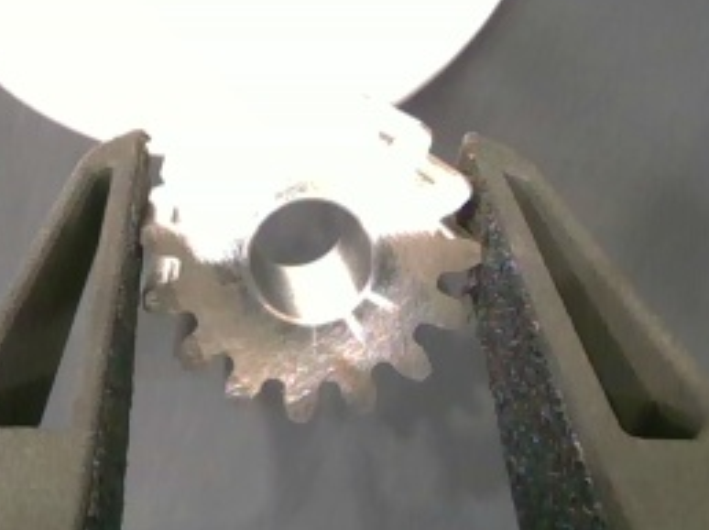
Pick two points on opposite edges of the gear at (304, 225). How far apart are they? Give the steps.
Real size: about 3.2 cm
Endpoints: (291, 127), (327, 380)
Apparent size = sqrt((327 - 291)^2 + (380 - 127)^2) = 256 px
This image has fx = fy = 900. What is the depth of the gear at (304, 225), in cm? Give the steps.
Distance from the camera = focal length * real size / apparent size = 900 * 3.2 / 256 = 11.2 cm
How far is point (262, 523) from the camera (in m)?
0.190
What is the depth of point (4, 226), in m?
0.184
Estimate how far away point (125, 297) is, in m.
0.096
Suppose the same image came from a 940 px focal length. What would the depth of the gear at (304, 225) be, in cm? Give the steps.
Distance from the camera = focal length * real size / apparent size = 940 * 3.2 / 256 = 11.8 cm
